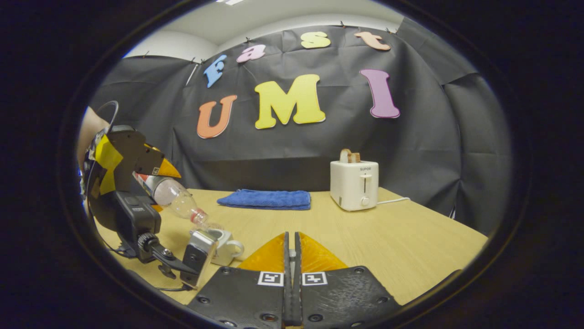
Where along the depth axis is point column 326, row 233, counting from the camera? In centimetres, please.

about 30.3 cm

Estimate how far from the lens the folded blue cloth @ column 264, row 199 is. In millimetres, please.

about 510 mm

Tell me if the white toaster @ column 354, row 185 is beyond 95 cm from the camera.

no

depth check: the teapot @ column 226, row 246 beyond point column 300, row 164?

no

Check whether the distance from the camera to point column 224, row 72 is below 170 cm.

yes

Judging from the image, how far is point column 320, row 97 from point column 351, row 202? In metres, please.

about 0.547 m

